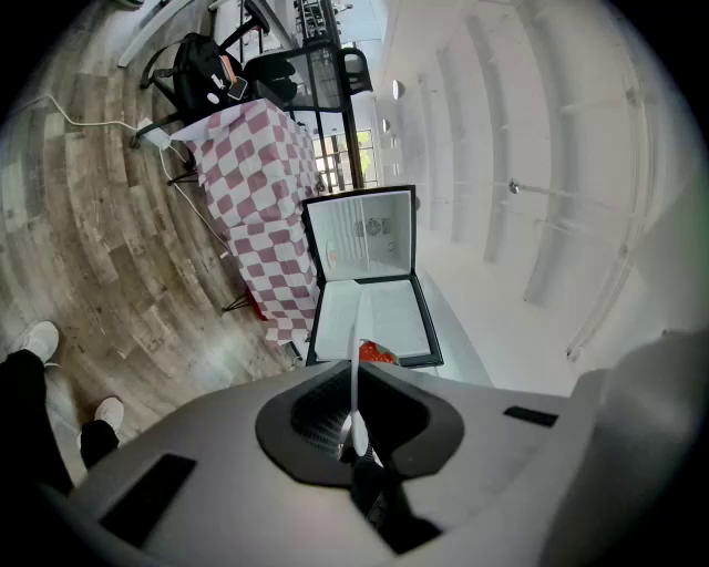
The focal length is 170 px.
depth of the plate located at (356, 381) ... 10.0 cm
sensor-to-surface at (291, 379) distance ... 7.8 cm
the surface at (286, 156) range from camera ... 54.3 cm
